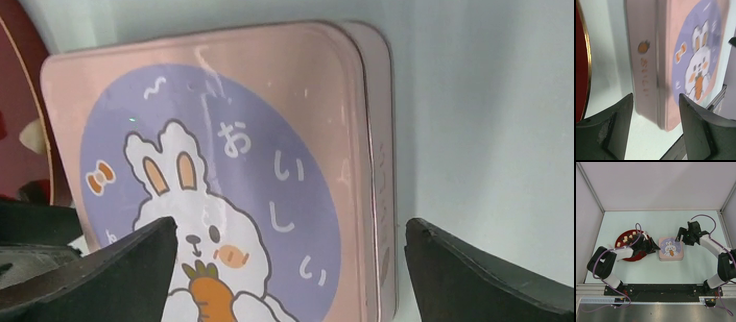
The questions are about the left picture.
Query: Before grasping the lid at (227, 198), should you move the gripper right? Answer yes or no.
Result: no
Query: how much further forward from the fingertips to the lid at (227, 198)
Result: 0.037m
